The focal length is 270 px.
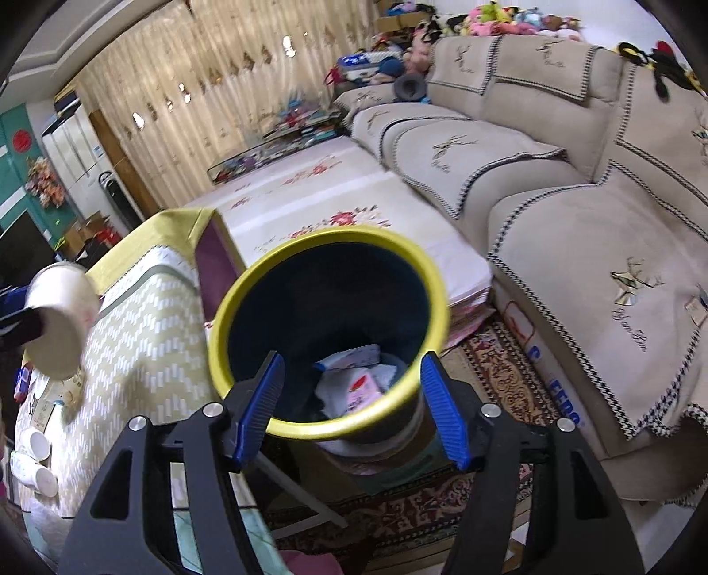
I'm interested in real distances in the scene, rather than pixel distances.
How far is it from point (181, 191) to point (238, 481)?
3033 millimetres

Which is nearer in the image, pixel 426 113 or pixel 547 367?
pixel 547 367

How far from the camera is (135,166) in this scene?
193.8cm

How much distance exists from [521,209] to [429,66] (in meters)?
1.706

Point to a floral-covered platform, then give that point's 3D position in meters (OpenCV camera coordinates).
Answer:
(332, 208), at (-0.098, -0.399, 1.298)

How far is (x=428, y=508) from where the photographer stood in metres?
0.557

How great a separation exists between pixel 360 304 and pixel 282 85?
268.5cm

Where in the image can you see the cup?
(58,319)

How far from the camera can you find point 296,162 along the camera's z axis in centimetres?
193.9

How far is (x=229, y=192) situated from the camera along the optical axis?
1.939m

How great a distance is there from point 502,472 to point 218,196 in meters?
2.411

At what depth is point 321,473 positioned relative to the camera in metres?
0.701

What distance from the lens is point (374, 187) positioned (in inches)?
52.83

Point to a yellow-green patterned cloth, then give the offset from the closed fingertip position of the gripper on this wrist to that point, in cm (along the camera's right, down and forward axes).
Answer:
(146,336), offset (-20.8, 1.1, 8.4)

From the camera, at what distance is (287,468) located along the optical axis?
691 millimetres

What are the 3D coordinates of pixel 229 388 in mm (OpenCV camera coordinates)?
(-106, 85, 207)

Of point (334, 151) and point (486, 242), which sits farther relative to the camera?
point (334, 151)

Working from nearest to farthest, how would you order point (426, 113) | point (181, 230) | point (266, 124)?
point (181, 230) < point (426, 113) < point (266, 124)

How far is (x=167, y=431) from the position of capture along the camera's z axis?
6.2cm

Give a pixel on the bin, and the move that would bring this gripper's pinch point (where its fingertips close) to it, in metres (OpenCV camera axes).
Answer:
(310, 246), offset (-0.052, -0.089, 0.194)

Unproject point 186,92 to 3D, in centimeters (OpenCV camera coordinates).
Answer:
(-160.0, -190.5, 172.7)
